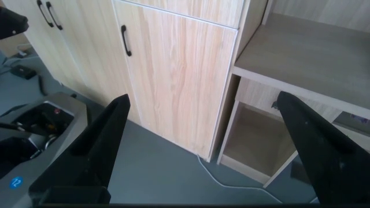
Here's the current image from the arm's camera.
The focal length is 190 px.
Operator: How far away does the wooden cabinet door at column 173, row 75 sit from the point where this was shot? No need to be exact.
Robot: Roughly 0.70 m.
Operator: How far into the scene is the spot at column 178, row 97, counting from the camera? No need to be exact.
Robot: Close to 0.77 m.
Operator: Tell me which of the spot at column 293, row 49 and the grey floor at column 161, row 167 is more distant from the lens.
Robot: I think the grey floor at column 161, row 167.
